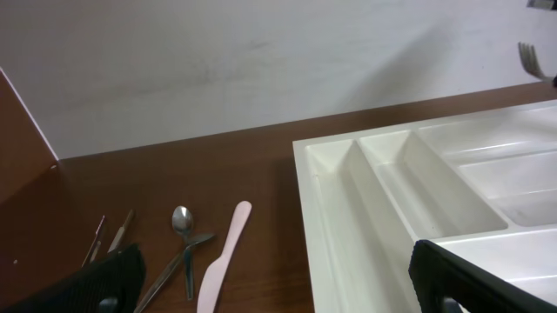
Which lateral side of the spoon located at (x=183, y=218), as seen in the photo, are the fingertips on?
right

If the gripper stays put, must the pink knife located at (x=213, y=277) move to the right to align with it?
yes

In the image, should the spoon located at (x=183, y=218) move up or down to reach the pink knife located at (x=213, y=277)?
down

